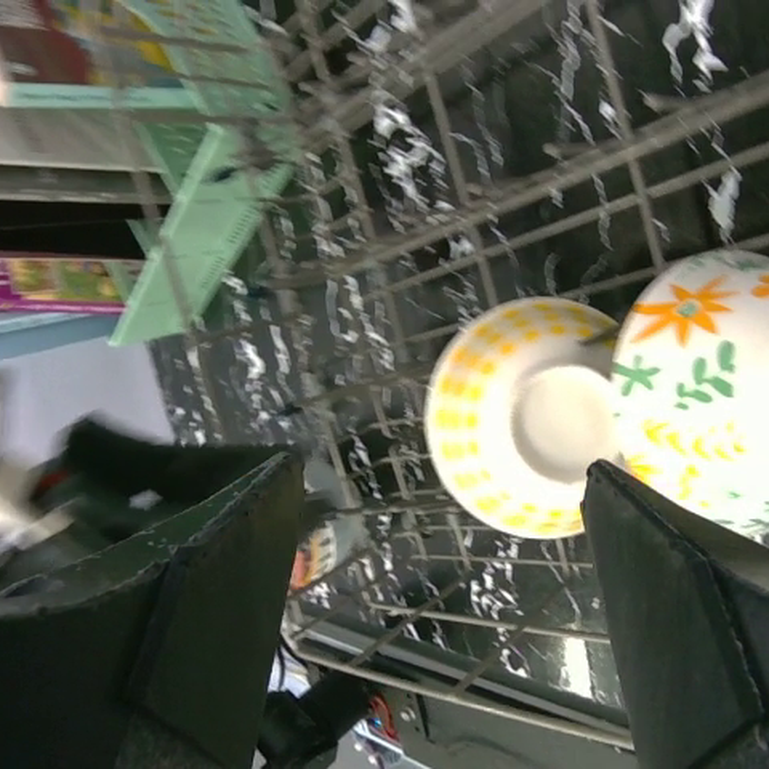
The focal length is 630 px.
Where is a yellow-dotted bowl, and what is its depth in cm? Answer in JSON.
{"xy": [519, 409], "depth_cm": 27.3}
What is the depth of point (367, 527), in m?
0.612
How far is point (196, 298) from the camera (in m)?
0.664
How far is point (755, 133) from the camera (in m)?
0.311
